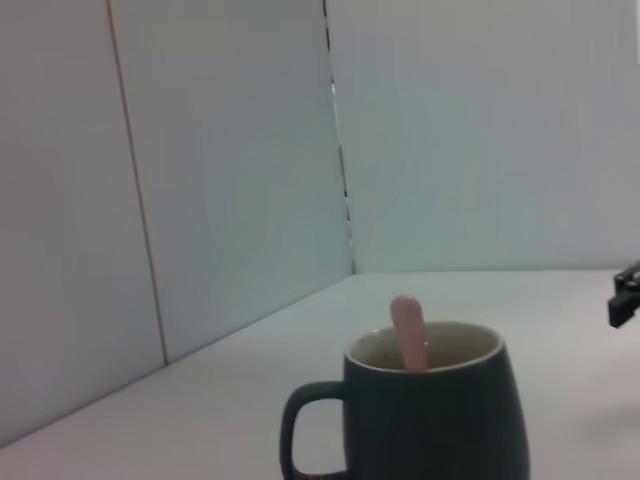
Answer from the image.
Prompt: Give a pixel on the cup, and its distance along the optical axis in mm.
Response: column 433, row 421, 275 millimeters

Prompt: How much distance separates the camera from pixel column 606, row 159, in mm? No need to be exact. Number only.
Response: 738

